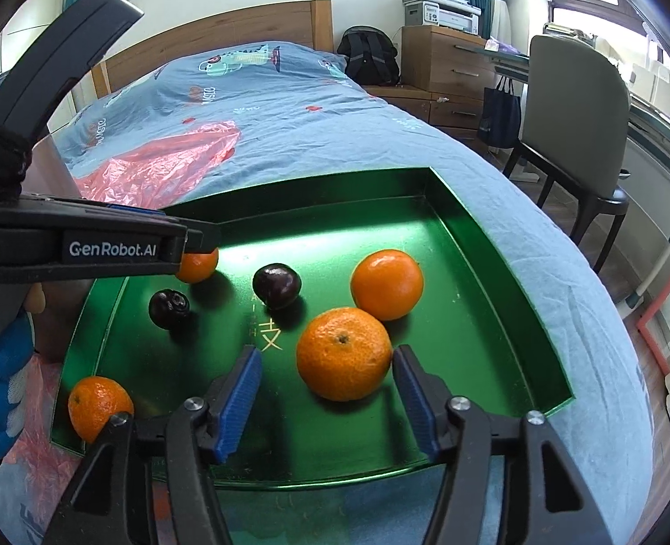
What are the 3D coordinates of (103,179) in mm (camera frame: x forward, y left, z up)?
(350, 431, 179)

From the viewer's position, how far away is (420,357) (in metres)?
0.14

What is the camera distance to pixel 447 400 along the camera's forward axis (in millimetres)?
77

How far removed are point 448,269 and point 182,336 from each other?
7.48 inches

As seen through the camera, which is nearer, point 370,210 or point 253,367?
point 253,367

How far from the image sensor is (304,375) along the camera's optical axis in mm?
117

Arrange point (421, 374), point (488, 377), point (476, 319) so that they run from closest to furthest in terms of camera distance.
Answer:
point (421, 374) < point (488, 377) < point (476, 319)

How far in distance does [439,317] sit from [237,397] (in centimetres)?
12.6

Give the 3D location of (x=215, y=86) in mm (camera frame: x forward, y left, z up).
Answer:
(831, 470, 753)

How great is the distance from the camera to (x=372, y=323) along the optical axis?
0.395ft

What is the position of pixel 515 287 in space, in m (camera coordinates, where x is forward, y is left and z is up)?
(0.136, -0.107, -0.008)

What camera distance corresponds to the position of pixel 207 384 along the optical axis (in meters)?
0.14

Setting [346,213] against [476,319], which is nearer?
[476,319]

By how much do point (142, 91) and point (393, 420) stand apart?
1.32 meters

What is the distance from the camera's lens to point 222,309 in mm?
171

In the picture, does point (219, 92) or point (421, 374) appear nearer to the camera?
point (421, 374)

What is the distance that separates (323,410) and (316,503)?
50 mm

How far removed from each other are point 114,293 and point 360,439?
0.22m

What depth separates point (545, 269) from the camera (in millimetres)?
169

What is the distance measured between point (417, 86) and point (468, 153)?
1323 mm

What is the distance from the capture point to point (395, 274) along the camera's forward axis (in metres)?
0.14

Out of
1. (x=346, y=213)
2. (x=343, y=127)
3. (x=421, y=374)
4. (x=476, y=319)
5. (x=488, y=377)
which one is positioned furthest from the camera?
(x=343, y=127)

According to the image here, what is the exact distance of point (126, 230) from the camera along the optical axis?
0.06 meters
